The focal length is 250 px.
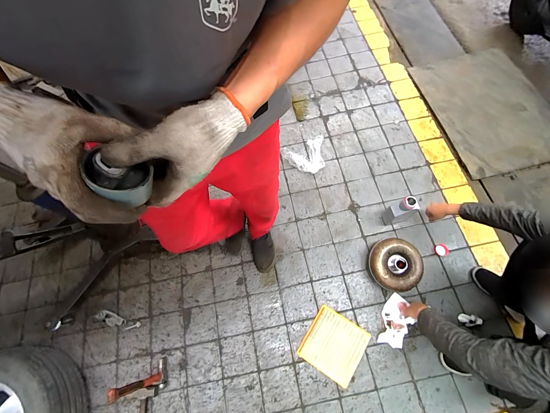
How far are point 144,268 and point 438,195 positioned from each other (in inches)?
61.14

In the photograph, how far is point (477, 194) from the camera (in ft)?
4.397

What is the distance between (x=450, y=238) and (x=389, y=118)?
758 millimetres

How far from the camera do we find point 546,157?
1.374m

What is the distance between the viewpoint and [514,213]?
2.843 feet

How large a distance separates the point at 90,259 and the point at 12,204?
70.4cm

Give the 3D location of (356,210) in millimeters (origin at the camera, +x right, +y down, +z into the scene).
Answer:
(420, 23, 1304)

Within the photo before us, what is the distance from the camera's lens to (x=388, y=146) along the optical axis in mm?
1432

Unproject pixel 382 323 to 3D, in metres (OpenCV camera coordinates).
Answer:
(0.464, 0.504, 1.093)

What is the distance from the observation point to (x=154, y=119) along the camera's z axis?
1.332 ft

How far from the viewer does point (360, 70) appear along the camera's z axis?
1.667 m

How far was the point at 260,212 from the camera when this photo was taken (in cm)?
83.7

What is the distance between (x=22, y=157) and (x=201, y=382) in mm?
1133

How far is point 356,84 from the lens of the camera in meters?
1.615

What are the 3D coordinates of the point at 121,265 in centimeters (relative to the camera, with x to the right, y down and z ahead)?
(-76.9, 29.5, 126.4)

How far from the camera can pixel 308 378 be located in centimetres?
104.0

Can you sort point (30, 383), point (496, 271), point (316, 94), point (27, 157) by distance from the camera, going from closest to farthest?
point (27, 157) < point (30, 383) < point (496, 271) < point (316, 94)

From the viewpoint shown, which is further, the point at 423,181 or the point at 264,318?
the point at 423,181

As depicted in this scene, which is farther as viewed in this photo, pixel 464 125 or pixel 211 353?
pixel 464 125

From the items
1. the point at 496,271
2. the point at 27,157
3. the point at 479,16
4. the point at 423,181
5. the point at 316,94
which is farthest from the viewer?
the point at 479,16

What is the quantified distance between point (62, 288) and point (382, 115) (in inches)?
77.56

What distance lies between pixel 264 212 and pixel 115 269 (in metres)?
0.920
